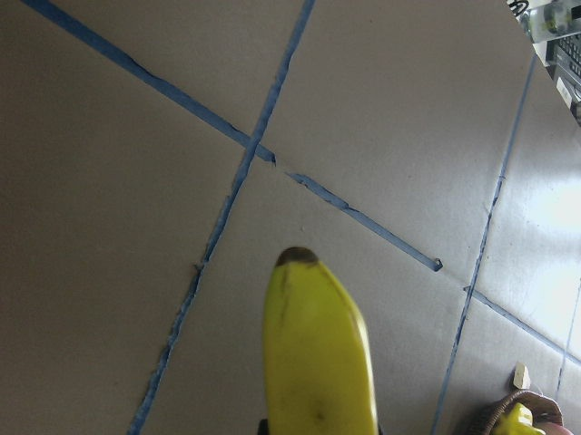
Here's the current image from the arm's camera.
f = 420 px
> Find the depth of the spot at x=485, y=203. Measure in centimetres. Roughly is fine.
Depth: 60 cm.
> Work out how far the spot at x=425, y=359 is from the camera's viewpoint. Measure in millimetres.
Approximately 525 mm.
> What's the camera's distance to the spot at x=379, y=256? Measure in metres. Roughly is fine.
About 0.46 m from the camera.
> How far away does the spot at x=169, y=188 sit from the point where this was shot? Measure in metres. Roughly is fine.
It's about 0.31 m away.
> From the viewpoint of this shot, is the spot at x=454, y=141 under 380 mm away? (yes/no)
no
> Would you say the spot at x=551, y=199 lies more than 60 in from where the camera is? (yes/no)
no
